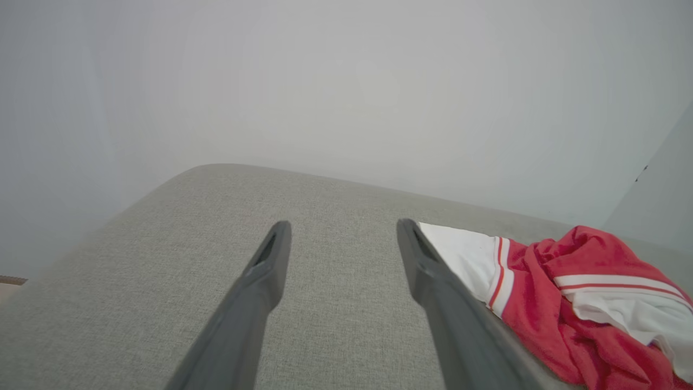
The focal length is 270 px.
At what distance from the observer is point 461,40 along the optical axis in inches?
20.48

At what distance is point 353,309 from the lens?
0.813 feet

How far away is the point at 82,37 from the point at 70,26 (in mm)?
29

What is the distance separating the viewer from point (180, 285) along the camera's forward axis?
249 mm

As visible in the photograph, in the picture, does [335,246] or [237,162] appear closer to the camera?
[335,246]

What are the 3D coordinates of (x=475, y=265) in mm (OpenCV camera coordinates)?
(144, 86, 294)

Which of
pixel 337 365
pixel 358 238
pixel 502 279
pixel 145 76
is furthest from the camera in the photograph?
pixel 145 76

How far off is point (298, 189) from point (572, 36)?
0.626 metres

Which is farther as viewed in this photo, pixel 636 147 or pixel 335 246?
pixel 636 147

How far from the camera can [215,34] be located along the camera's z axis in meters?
0.527

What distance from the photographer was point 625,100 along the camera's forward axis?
0.570 m

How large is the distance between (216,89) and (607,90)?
0.866 meters

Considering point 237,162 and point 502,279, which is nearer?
point 502,279

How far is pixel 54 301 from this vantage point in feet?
0.738

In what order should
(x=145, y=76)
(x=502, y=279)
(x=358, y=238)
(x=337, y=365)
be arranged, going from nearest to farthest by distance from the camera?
(x=337, y=365) → (x=502, y=279) → (x=358, y=238) → (x=145, y=76)

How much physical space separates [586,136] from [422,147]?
0.393 meters

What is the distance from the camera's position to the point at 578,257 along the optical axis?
11.22 inches

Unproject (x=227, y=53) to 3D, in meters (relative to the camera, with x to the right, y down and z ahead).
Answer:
(-0.246, -0.280, 0.544)

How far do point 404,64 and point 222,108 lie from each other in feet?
1.349

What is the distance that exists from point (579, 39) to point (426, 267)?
0.711 metres

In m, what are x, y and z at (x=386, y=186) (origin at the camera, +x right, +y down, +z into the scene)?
(0.105, -0.004, 0.680)

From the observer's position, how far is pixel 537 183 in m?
0.673

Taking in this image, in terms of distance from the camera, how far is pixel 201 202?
0.370 meters
